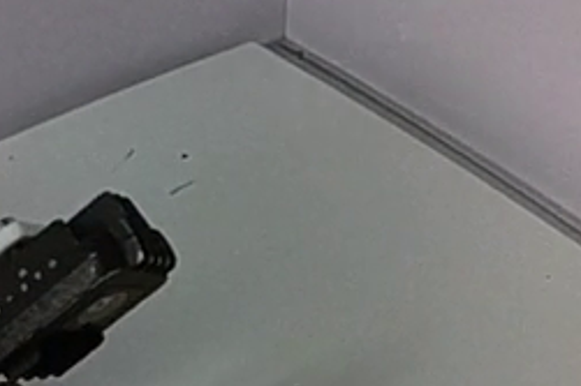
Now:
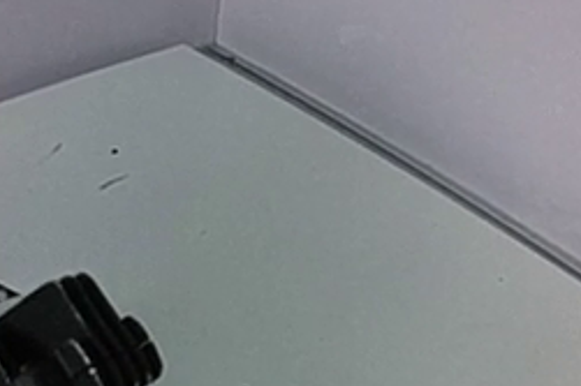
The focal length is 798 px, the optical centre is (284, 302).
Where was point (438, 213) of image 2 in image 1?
[490, 209]
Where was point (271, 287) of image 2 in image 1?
[326, 286]
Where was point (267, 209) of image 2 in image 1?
[326, 208]
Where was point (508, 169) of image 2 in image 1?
[559, 163]
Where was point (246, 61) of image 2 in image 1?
[313, 55]
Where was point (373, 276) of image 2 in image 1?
[423, 273]
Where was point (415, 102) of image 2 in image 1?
[471, 97]
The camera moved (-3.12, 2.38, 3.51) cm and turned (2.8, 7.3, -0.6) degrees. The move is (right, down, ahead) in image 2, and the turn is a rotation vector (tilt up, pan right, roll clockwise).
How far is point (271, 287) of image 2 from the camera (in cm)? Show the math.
In image 1: (326, 286)
Lens distortion: small
With the camera's turn undone = (326, 286) rotated by (-2.8, -7.3, 0.6) degrees = (224, 325)
Parallax in x = 224 - 271 = -47 px
Pixels from centre = 224 - 284 = -60 px
Depth = (focal length · move right - pixels from centre · move ahead) / parallax = (798 · (-3.12) - (-60) · 3.51) / (-47) = (-2489.76 - (-210.6)) / (-47) = -2279.16 / (-47) = 48.5 cm
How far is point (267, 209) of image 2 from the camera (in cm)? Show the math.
In image 1: (326, 208)
Lens distortion: small
With the camera's turn undone = (326, 208) rotated by (-2.8, -7.3, 0.6) degrees = (225, 247)
Parallax in x = 225 - 267 = -42 px
Pixels from centre = 225 - 284 = -59 px
Depth = (focal length · move right - pixels from centre · move ahead) / parallax = (798 · (-3.12) - (-59) · 3.51) / (-42) = (-2489.76 - (-207.09)) / (-42) = -2282.67 / (-42) = 54.3 cm
